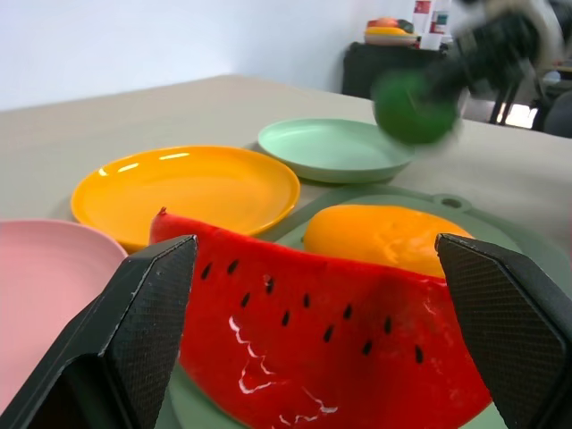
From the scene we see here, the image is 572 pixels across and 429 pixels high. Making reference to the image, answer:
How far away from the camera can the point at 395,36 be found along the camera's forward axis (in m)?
1.128

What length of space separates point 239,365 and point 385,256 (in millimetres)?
107

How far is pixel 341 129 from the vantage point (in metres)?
0.518

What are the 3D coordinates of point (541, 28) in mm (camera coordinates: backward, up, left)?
(-246, 133, -180)

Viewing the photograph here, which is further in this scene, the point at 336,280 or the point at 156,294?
the point at 336,280

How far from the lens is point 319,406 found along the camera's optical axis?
0.394 ft

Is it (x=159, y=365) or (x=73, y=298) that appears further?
(x=73, y=298)

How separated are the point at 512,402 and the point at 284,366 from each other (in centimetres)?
7.9

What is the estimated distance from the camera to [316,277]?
0.130 metres

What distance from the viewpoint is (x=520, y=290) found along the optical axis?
0.221 feet

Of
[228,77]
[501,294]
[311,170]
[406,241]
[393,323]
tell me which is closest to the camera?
[501,294]

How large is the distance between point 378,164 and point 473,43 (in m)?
0.173

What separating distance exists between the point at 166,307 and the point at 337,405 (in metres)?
0.073

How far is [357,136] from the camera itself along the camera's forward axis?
0.505 meters

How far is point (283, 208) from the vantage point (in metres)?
0.303

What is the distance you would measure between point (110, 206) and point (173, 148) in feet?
0.374

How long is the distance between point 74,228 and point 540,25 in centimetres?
36.0

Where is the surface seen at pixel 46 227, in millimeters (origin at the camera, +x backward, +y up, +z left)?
(-251, -8, 172)

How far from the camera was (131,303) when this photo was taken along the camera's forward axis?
0.206ft

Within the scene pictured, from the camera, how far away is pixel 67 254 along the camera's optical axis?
0.237 meters

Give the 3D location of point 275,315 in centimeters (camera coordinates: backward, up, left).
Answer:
(-13.7, -3.8, 0.4)

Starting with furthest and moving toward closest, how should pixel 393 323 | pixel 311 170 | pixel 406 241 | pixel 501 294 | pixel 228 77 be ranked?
pixel 228 77
pixel 311 170
pixel 406 241
pixel 393 323
pixel 501 294

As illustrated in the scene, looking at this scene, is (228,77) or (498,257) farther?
(228,77)
